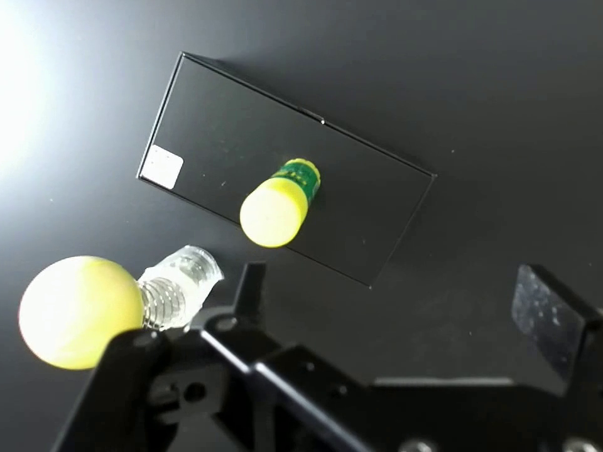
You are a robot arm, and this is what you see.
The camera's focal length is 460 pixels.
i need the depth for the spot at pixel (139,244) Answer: Around 45.3cm
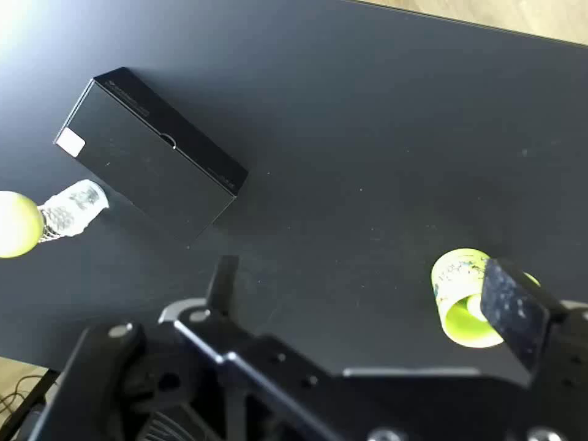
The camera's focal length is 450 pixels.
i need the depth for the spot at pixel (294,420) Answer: Around 7.8cm
